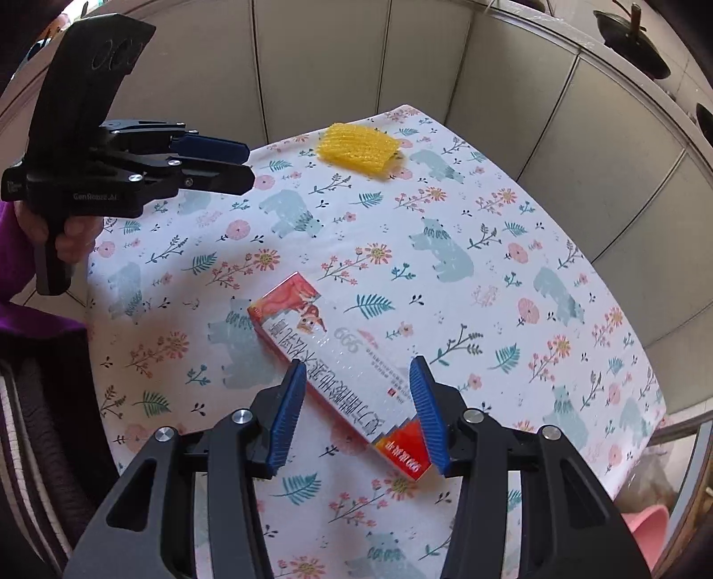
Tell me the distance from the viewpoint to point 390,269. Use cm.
about 20.1cm
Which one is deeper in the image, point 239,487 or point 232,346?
point 232,346
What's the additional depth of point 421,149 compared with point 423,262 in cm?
about 7.3cm
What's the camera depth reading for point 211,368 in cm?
about 15.6cm
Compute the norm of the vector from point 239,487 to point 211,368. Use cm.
about 12.6cm
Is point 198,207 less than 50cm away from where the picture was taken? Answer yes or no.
yes
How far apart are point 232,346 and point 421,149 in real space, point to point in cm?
about 27.9cm
